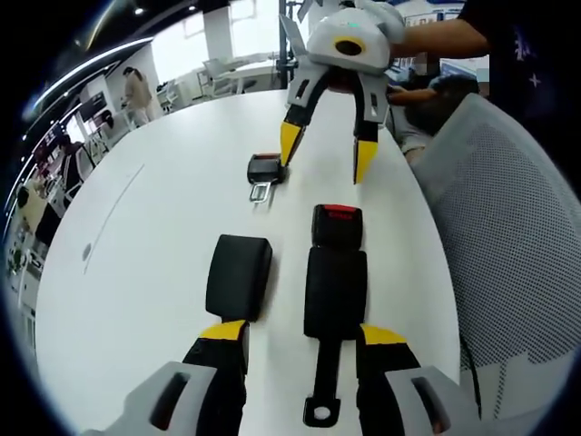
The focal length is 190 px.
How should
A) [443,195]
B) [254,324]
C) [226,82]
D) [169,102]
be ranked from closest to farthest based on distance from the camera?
[254,324] < [443,195] < [226,82] < [169,102]

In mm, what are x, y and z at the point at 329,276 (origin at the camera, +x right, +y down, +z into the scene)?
(26, 36, 149)

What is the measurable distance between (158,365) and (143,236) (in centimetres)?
18.3

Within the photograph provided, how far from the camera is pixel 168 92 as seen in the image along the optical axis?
2415mm

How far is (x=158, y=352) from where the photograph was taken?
0.134 metres

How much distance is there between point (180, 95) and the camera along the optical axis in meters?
2.644

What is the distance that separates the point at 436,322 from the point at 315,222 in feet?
0.556

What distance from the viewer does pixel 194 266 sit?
192 millimetres

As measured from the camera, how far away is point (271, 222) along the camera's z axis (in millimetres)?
220

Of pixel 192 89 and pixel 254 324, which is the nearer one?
pixel 254 324

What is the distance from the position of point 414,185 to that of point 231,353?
1.012ft

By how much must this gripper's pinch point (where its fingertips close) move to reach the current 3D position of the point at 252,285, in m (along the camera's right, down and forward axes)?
(-0.041, -0.013, 0.037)

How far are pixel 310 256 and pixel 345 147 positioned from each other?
0.238 meters

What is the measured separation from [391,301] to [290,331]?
0.102 metres

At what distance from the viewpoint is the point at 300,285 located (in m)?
0.179

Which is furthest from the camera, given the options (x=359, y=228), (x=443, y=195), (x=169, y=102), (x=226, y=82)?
(x=169, y=102)

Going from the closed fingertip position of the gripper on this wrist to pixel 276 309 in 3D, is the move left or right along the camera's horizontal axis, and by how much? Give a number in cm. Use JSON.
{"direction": "left", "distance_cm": 2.3}

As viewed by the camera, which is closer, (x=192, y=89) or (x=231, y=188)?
(x=231, y=188)

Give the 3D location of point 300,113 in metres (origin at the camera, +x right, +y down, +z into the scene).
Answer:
(0.002, -0.122, 0.173)

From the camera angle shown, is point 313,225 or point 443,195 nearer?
point 313,225

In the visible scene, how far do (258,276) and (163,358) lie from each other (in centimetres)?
14.7

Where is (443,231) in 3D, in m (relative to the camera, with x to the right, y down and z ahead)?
(0.204, 0.000, 0.213)

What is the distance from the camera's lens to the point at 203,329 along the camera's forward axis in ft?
0.507

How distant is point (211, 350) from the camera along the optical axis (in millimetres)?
71

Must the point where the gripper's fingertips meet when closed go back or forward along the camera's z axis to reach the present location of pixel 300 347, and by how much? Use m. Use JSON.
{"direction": "forward", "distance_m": 0.031}

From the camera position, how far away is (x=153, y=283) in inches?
7.06

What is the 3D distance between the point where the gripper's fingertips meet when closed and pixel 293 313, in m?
0.052
